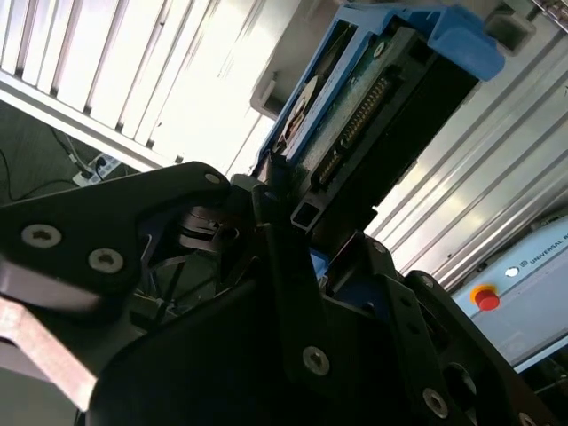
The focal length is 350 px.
The spot at (476,132) is how far from the disk at (373,107)? Answer: 37.9 cm
Can you tell me whether the spot at (529,71) or the disk at (373,107) is closer to the camera? Answer: the disk at (373,107)
What distance separates the spot at (414,59) from the camera? Answer: 9.8 cm
Is the spot at (476,132) less than 22 cm out from the lens? Answer: no
i need the depth for the spot at (38,32) Answer: 37.6 cm
Compared with the spot at (372,59), is the spot at (541,236) closer to the camera? Answer: no
What's the range from the camera to the spot at (360,79)? Answer: 11.9 cm
What's the straight distance from the spot at (360,79) over to the spot at (372,59)? Answer: 0.8 cm
